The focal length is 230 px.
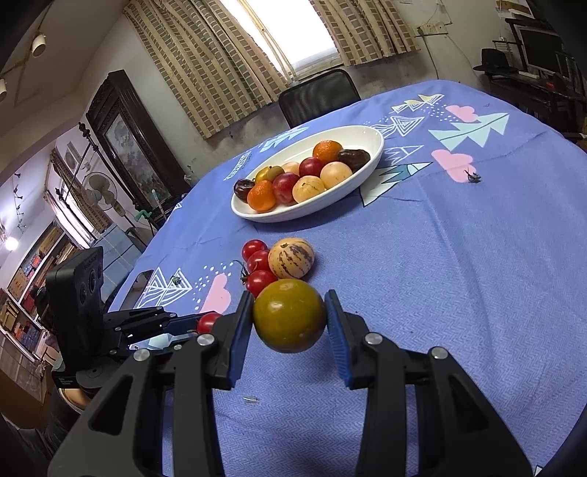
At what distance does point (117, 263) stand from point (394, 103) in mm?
1356

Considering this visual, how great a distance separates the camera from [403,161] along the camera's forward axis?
26.3cm

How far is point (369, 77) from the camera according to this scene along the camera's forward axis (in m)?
1.06

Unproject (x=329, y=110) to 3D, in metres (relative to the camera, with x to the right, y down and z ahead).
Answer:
(0.204, -0.688, 1.054)

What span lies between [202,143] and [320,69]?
3.284 feet

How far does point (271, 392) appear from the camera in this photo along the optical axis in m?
0.14

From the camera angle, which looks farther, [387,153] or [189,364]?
[387,153]

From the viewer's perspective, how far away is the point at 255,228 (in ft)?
1.03

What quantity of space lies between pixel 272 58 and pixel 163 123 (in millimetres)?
966

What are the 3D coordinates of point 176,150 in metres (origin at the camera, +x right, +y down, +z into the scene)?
(-0.925, -0.721, 1.555)

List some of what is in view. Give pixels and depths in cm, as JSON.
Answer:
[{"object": "bigger round tomato", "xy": [289, 315], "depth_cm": 10.0}]

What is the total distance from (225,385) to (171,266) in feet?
1.20

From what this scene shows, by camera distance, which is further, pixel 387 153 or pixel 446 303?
pixel 387 153

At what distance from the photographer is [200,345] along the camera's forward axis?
72mm

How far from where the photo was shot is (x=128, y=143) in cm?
134.8

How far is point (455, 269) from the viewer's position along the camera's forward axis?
0.433ft

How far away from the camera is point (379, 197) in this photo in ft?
0.77

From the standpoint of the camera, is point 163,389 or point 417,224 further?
point 417,224
